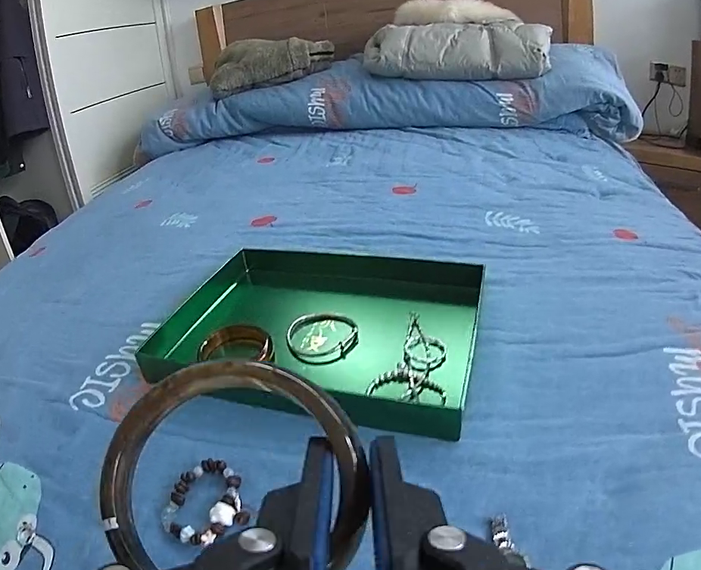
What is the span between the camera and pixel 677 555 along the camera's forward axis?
0.666ft

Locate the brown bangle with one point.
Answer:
(238, 468)

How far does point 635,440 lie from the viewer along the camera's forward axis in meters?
0.29

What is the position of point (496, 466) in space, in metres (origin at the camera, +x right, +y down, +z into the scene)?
(0.104, 0.126, 0.297)

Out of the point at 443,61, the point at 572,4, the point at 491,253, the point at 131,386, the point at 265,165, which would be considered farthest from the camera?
the point at 572,4

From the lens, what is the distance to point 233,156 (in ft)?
3.95

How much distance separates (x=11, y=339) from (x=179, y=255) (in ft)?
0.94

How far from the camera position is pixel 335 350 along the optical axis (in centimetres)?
42.9

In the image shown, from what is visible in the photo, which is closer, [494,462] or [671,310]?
[494,462]

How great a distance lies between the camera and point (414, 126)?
4.127 feet

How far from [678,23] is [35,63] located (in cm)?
235.2

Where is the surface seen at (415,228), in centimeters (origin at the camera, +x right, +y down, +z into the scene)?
(9.4, -8.2, 66.4)

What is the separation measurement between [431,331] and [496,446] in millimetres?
152

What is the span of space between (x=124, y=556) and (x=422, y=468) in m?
0.24

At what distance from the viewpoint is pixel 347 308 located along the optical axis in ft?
1.61

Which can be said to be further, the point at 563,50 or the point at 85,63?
the point at 85,63

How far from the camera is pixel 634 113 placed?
1.11 m

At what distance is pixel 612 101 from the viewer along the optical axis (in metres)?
1.10
